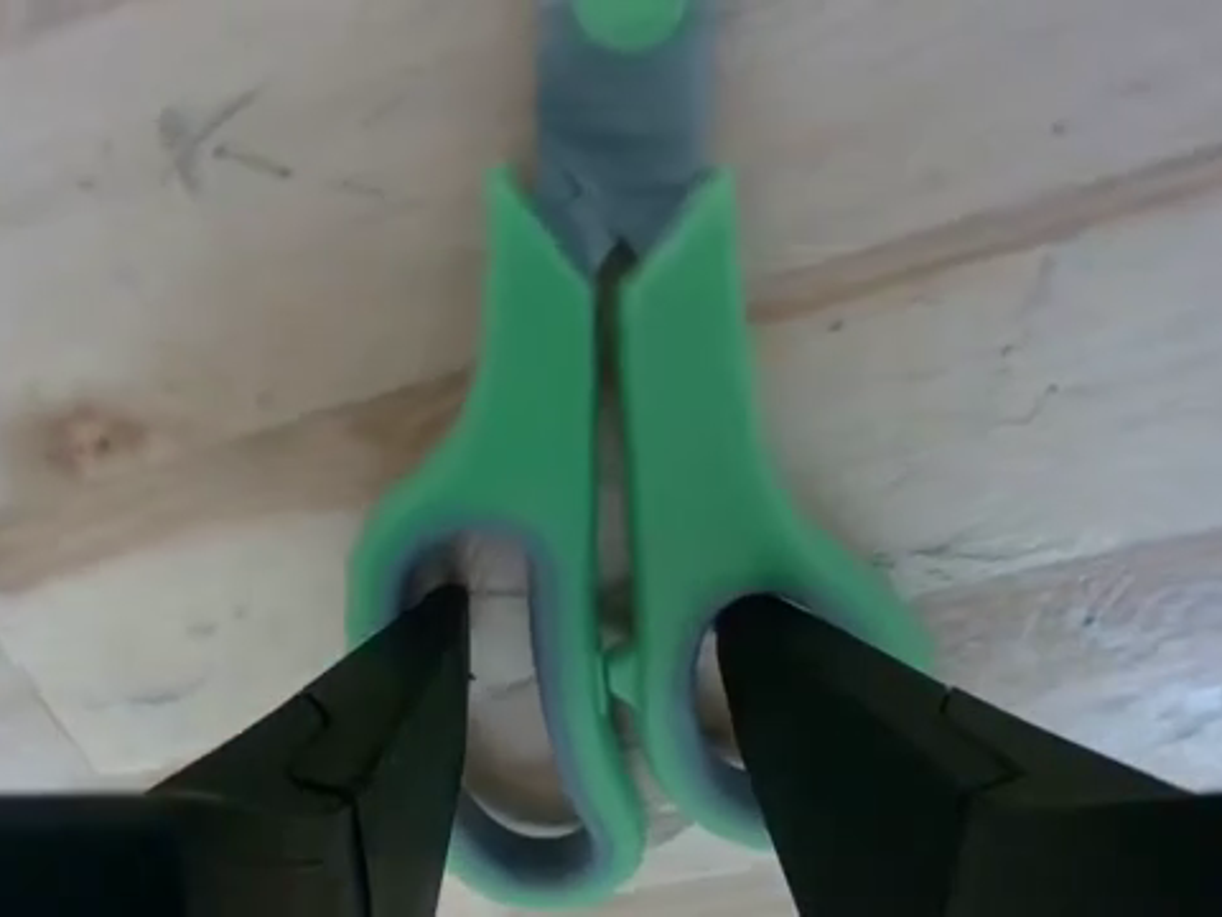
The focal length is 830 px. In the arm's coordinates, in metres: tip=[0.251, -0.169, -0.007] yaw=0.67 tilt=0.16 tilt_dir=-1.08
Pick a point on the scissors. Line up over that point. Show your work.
Scissors: pixel (627, 194)
Going straight down, the gripper lands at: (589, 610)
Error right in the image ~ 0.002 m
Error up in the image ~ 0.054 m
Image right, in the arm's axes = (cos(yaw), sin(yaw)) = (cos(0.67), sin(0.67)) = (0.784, 0.621)
Image up, in the arm's axes = (-sin(yaw), cos(yaw)) = (-0.621, 0.784)
Move = error right * image right + error up * image up = 0.002 * (0.784, 0.621) + 0.054 * (-0.621, 0.784) = (-0.032, 0.044) m
New position = tip + move = (0.251, -0.169) + (-0.032, 0.044) = (0.219, -0.125) m
Distance to move = sqrt((-0.032)**2 + 0.044**2) = 0.054 m
Lined up to begin with (within 0.02 m)? 0.054 >= 0.02, so no
